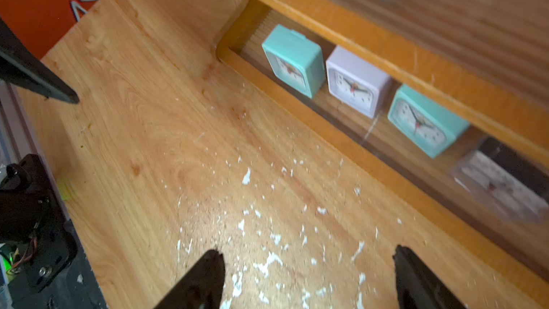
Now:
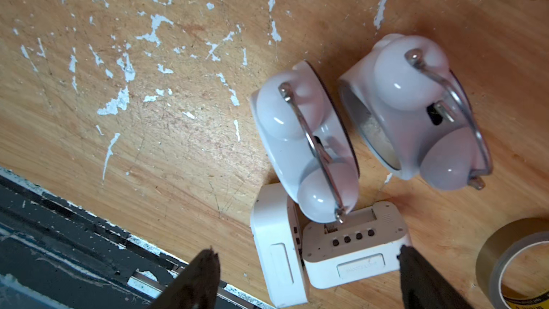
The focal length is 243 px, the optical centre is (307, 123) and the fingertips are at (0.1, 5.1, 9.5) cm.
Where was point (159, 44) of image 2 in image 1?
[267, 276]
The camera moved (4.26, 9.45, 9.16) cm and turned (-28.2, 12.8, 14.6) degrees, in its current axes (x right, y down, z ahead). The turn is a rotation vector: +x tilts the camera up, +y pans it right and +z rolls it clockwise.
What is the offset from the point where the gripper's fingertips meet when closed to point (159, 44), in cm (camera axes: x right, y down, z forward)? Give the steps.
In image 1: (267, 276)
Lens distortion: small, but non-square pixels can throw off triangulation
Estimated depth ≈ 21.2 cm
Right of the camera ≈ -12.9 cm
Down from the camera ≈ -6.5 cm
From the fingertips = (right, down, depth) - fingertips = (-12.9, -6.5, 21.2) - (0.1, 5.1, 9.5) = (-13.0, -11.6, 11.7) cm
Would closing now pinch that exact spot? no
